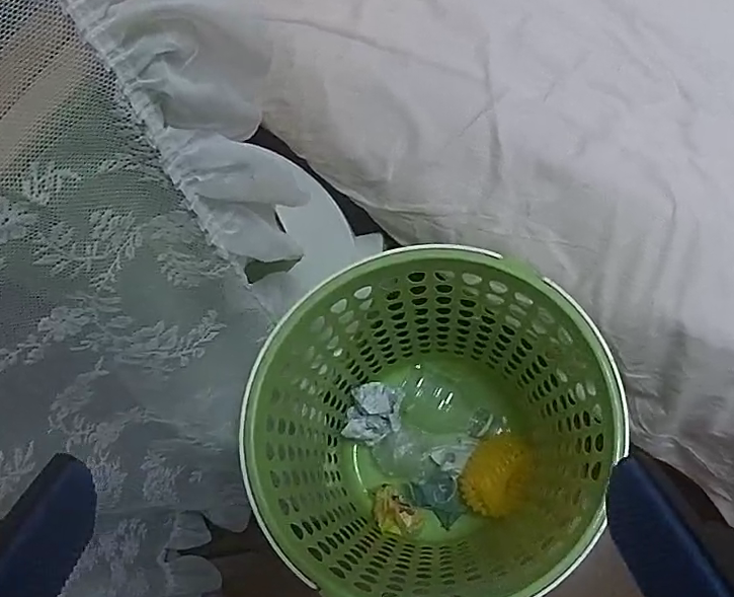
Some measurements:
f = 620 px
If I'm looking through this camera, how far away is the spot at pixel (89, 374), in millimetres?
397 millimetres
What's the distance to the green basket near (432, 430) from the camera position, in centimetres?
65.6 centimetres
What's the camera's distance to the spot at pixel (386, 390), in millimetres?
664 millimetres
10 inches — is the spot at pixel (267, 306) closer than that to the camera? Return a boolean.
false
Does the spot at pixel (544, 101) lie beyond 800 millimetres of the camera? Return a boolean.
false
